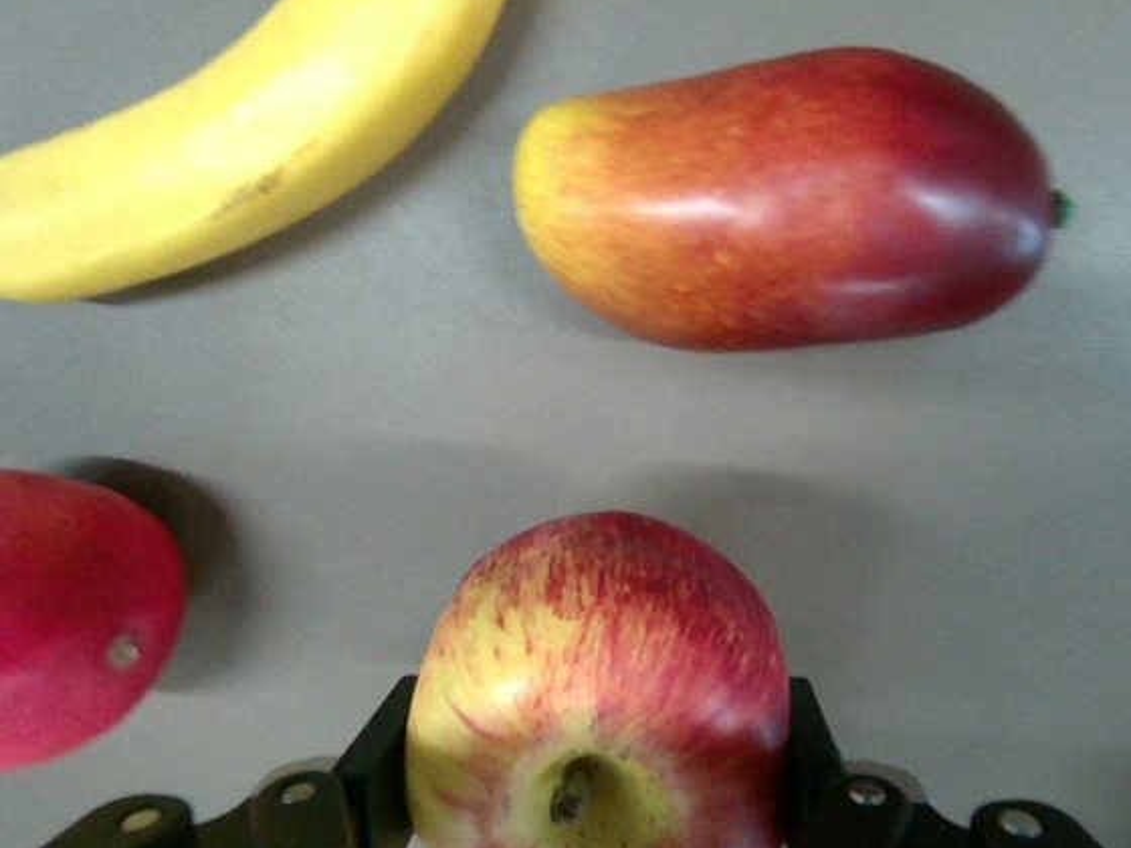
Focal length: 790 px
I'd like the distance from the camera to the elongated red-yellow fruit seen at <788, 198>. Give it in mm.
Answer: 155
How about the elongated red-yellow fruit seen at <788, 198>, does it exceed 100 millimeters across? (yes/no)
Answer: no
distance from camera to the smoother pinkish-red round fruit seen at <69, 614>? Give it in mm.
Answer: 187
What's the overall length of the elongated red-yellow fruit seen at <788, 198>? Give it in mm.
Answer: 115
